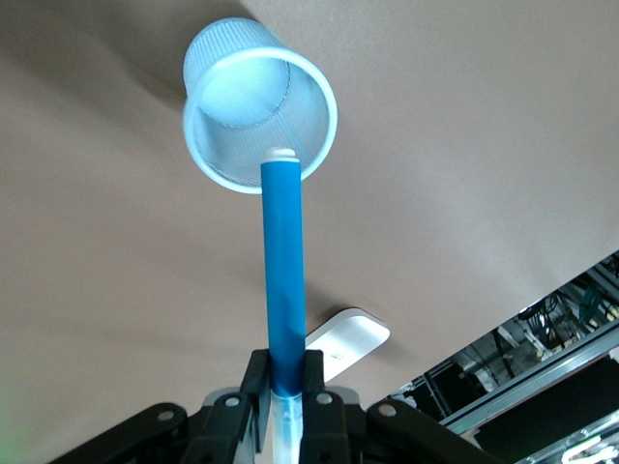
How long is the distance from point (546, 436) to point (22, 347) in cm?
135.2

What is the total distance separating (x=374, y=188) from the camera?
40.1cm

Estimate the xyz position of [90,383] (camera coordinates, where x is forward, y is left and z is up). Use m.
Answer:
(0.480, 0.286, -0.194)

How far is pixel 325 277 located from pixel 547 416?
1093 mm

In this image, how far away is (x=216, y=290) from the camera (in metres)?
0.433

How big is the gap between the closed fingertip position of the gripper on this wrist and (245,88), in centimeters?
21.6

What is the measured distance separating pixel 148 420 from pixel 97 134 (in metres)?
0.248

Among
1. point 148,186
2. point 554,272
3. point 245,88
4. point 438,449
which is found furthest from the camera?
point 554,272

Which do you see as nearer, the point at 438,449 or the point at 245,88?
the point at 438,449

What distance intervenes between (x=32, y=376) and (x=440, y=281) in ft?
1.795

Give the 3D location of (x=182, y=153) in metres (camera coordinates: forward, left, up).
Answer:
(0.313, 0.108, 0.067)

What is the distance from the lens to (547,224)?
0.544 m

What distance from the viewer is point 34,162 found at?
0.929ft

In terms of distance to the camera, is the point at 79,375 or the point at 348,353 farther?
the point at 348,353

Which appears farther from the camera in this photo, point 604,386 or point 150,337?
point 604,386

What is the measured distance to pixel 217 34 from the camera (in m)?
0.238

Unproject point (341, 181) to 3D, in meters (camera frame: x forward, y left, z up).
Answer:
(0.381, -0.031, 0.053)

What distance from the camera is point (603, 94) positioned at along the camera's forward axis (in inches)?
15.98

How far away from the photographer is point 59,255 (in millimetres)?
343

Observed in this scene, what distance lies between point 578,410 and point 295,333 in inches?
52.72

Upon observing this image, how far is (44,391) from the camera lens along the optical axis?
46.5cm

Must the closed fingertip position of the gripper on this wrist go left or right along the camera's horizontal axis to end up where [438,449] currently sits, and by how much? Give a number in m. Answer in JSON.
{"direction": "right", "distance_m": 0.042}

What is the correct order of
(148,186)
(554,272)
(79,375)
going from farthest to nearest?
(554,272) → (79,375) → (148,186)

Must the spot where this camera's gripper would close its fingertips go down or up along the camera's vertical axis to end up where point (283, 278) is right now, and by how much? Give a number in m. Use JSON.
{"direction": "up", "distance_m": 0.043}

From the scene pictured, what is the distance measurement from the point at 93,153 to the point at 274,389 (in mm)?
245

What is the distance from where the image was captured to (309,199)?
384mm

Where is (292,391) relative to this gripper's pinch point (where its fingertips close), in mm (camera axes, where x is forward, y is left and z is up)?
(-17, -3, -2)
